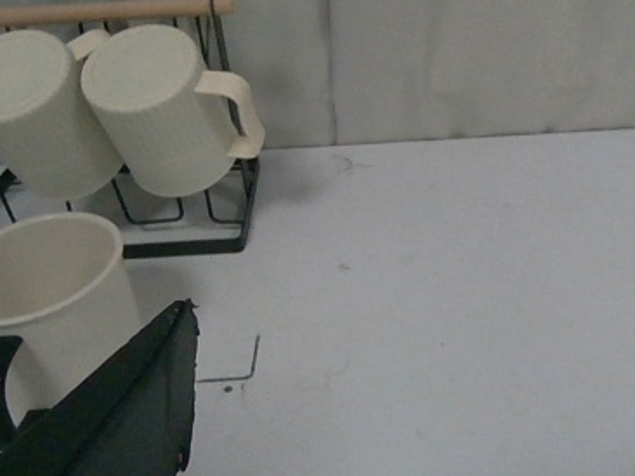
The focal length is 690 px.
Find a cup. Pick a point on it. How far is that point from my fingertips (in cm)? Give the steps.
Where the fingertips would meet: at (449, 304), depth ≈ 10.0 cm
Cup: at (157, 101), depth ≈ 41.4 cm
Ahead = object depth - fingertip depth = 41.4 - 10.0 = 31.4 cm
Right of the fingertips ≈ -15.1 cm
Down from the fingertips ≈ -5.1 cm
Straight-line distance = sqrt(ahead^2 + right^2 + down^2) = sqrt(31.4^2 + (-15.1)^2 + (-5.1)^2) = 35.2 cm
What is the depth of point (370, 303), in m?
0.473
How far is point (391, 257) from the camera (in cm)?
51.3
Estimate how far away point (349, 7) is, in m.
0.549
